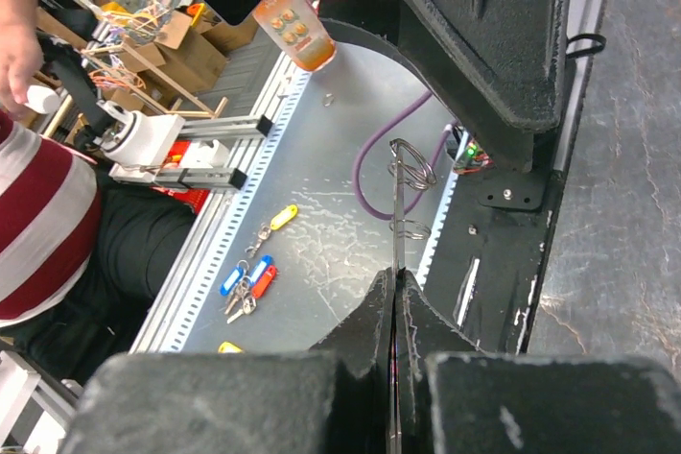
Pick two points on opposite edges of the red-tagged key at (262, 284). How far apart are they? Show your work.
Actual size ≈ 4.9 cm
Edge pixels: (254, 296), (276, 266)
Apparent size = sqrt((276 - 254)^2 + (296 - 266)^2) = 37 px
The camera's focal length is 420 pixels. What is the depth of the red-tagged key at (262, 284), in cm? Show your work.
Distance from the camera = focal length * actual size / apparent size = 420 * 4.9 / 37 = 55.6 cm
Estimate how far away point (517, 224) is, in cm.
42.6
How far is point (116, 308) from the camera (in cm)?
82.8
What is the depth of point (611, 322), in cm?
35.0
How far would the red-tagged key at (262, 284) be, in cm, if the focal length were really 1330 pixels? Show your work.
Distance from the camera = focal length * actual size / apparent size = 1330 * 4.9 / 37 = 176.1 cm
